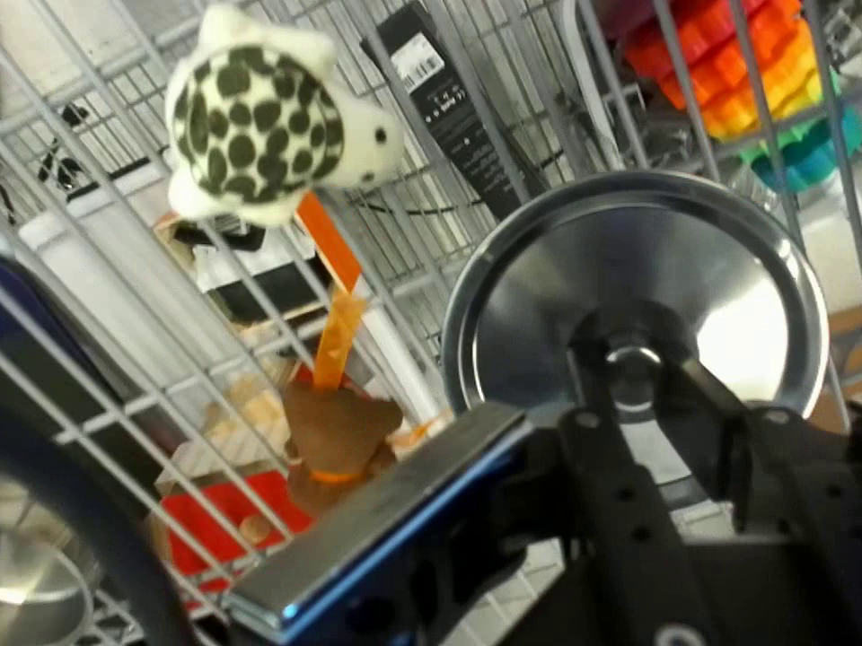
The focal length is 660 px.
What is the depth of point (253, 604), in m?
0.08
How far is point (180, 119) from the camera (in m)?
0.18
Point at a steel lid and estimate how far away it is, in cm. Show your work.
Pixel: (646, 240)
Endpoints: (454, 292), (821, 293)
Size in pixels = sqrt((821 - 454)^2 + (293 - 292)^2) = 367 px
Actual size ≈ 10.0 cm
Depth = focal length * actual size / size in pixels = 660 * 10.0 / 367 = 18.0 cm
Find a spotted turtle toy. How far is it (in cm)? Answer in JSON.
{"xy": [275, 133], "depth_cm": 18.5}
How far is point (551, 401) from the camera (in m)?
0.20
